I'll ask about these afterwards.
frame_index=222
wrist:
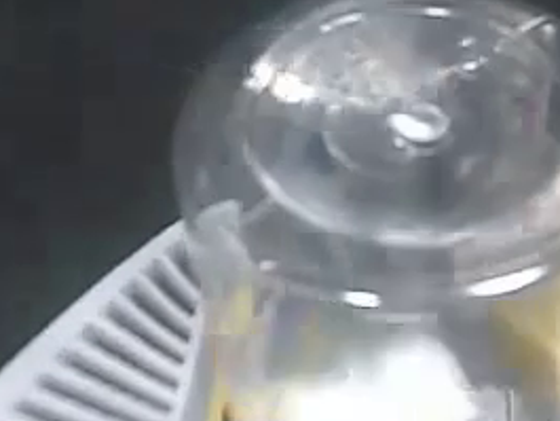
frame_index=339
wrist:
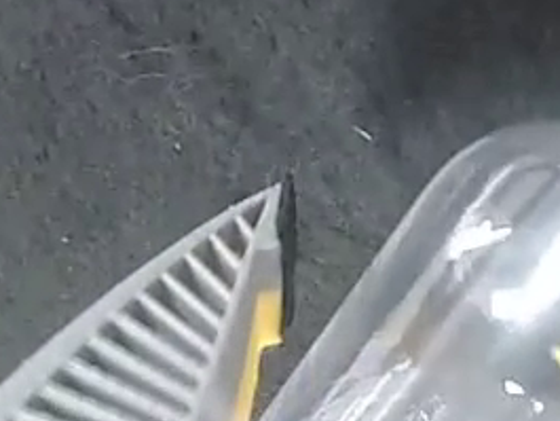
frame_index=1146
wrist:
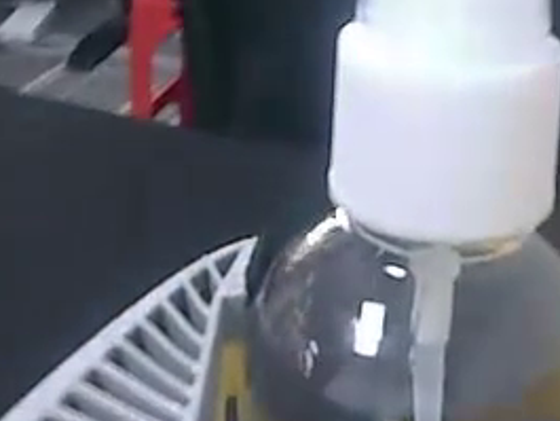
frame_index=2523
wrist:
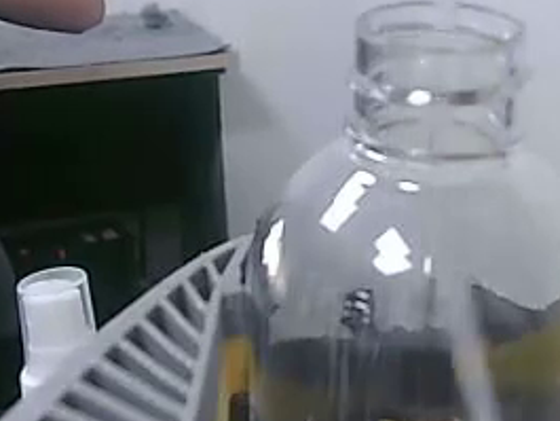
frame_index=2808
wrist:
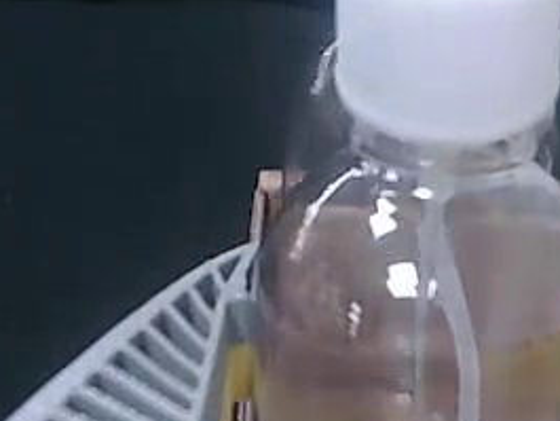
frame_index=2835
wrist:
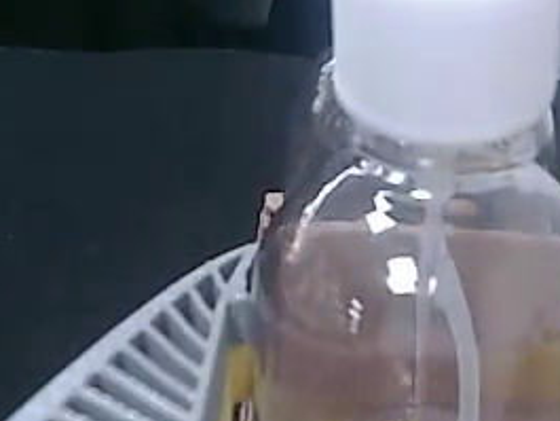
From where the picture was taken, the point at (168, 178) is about 29.2 centimetres away.
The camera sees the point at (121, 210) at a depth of 27.8 centimetres.
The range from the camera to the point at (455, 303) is 10.3 centimetres.
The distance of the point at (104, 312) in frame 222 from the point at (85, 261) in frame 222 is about 10.6 centimetres.
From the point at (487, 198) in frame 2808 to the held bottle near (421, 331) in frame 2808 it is 1.6 centimetres.
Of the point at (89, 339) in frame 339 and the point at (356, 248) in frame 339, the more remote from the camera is the point at (356, 248) in frame 339.
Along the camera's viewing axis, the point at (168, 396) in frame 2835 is 10.2 centimetres out.
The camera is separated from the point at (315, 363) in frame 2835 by 10.8 centimetres.
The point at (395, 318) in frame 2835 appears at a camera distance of 10.4 centimetres.
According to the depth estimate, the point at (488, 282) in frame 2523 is 11.4 centimetres from the camera.
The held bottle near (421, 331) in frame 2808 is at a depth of 10.7 centimetres.
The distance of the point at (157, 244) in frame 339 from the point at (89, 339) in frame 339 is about 8.4 centimetres.
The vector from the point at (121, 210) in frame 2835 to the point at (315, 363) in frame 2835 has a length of 17.7 centimetres.
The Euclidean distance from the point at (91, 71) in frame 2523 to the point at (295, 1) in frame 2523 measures 37.3 centimetres.
